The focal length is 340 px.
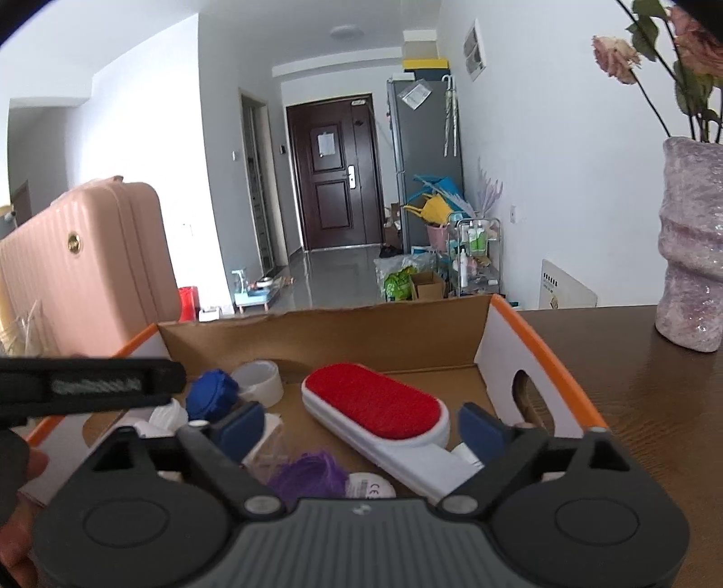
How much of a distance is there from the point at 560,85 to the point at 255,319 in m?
1.210

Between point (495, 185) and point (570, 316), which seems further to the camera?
point (495, 185)

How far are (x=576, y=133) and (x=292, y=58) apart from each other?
4.046 meters

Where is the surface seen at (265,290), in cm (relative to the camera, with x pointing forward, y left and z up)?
(286.7, 86.2, 32.4)

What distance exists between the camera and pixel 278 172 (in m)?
3.793

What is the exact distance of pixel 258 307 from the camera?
2.823 m

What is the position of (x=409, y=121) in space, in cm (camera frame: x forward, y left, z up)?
(241.9, -38.5, 171.3)

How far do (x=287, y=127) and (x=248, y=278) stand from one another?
2.493 meters

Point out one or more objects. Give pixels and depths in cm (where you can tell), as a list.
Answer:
- purple tuft (310, 473)
- red-faced lint brush (374, 402): 21.2 cm
- pale vase (694, 244)

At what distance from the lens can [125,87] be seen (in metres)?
1.874

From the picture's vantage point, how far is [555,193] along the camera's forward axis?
40.45 inches

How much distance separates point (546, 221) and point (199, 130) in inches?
98.63

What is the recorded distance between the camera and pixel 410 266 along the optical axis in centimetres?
255.5

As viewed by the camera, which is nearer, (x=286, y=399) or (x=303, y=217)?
(x=286, y=399)

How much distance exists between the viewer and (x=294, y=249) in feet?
14.758

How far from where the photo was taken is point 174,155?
7.156ft

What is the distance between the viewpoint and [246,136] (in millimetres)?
3015
